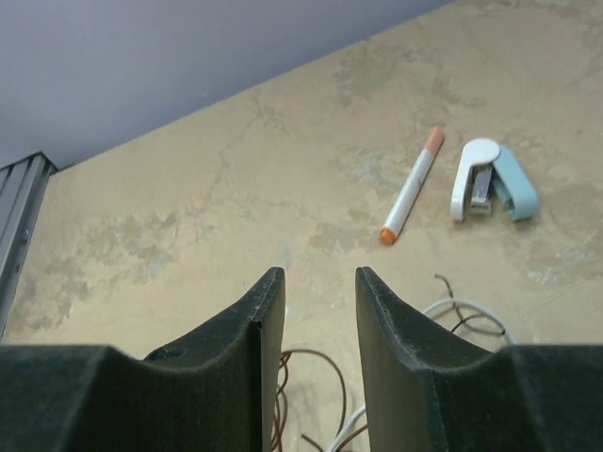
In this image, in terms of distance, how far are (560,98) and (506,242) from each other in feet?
0.532

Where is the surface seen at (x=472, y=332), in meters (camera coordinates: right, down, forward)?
(0.103, 0.064, 0.240)

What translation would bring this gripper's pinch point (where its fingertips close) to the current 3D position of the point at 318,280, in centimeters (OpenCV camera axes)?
(0.7, 2.2, 15.1)

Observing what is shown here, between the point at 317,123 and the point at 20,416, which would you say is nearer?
the point at 20,416

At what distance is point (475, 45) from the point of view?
428 mm

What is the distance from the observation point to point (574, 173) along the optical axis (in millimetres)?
286

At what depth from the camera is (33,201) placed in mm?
511

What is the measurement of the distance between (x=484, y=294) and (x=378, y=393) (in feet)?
0.629

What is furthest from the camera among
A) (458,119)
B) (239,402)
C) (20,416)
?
(458,119)

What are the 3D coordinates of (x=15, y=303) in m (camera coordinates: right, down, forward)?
(-0.270, 0.074, 0.397)

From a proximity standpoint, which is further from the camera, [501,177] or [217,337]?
[501,177]

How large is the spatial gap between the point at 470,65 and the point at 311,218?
0.236 m

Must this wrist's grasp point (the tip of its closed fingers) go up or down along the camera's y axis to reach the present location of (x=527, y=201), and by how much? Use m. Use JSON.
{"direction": "up", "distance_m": 0.034}

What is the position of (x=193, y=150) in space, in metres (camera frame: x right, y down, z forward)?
(-0.121, -0.085, 0.470)

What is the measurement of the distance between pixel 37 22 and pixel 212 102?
206mm

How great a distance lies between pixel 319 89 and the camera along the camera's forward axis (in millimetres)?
467

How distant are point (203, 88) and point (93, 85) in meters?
0.132

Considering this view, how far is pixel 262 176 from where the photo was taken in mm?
399

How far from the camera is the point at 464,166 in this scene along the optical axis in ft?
0.950

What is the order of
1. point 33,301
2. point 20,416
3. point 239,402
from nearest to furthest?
point 20,416 < point 239,402 < point 33,301

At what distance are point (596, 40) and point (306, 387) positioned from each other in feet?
1.340

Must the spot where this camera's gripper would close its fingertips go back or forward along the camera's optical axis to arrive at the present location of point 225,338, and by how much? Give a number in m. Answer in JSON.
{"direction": "back", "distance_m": 0.067}

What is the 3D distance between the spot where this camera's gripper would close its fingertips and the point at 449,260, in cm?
15.8

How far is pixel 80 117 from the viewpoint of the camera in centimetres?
54.9

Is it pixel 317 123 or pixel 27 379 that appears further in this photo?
pixel 317 123

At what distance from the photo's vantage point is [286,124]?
17.40 inches

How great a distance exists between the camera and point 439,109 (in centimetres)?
37.8
